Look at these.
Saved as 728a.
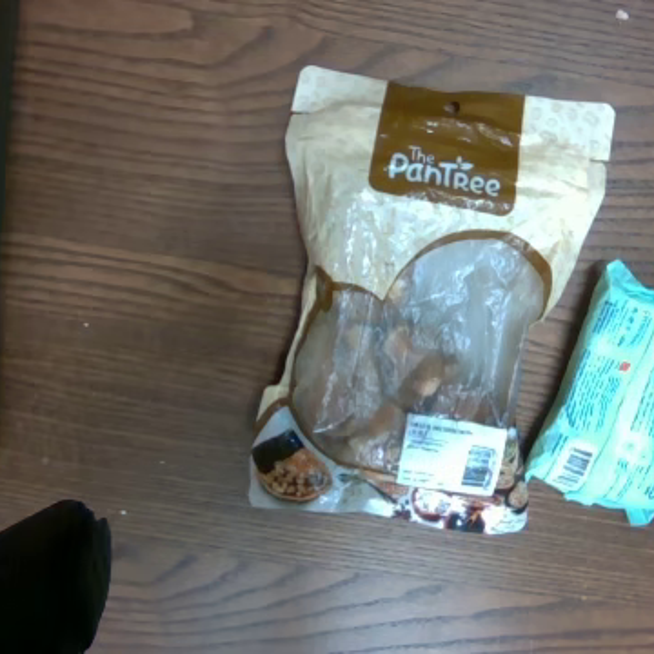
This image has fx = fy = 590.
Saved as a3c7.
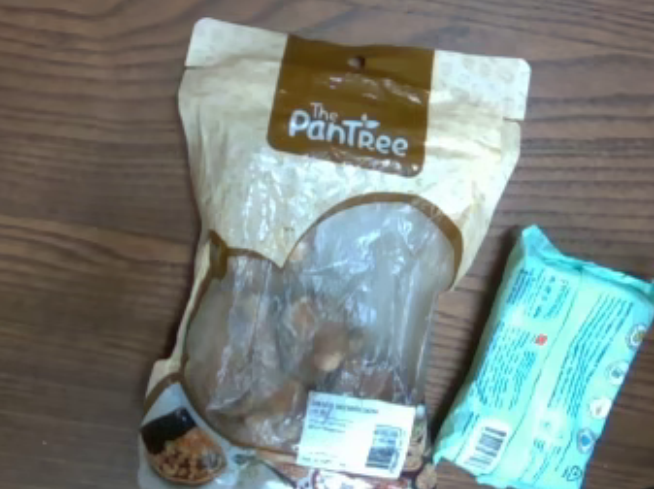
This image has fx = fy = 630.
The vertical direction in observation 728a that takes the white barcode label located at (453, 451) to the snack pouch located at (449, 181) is up.
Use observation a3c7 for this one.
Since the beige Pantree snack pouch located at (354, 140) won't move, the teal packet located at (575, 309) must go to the left in the image to meet it.
